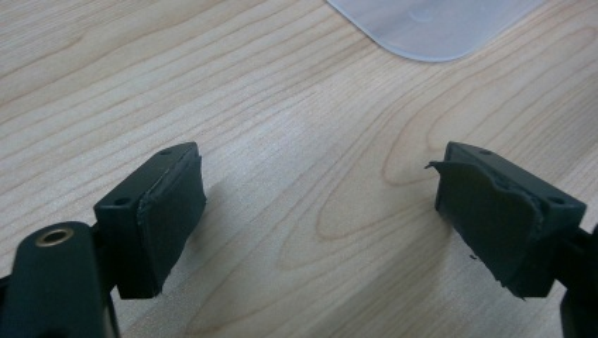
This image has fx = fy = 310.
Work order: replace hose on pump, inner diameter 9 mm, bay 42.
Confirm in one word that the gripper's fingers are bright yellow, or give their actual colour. Black
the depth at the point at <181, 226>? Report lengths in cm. roughly 7.7 centimetres
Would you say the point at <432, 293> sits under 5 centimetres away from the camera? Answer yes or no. no
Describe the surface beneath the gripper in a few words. A light wood-grain surface
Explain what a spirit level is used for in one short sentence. A spirit level is used to check whether a surface is level or upright.
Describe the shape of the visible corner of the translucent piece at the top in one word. Rounded
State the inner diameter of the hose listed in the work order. 9 mm
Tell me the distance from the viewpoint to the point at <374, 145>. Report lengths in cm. roughly 11.2 centimetres
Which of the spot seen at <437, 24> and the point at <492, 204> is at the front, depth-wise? the point at <492, 204>
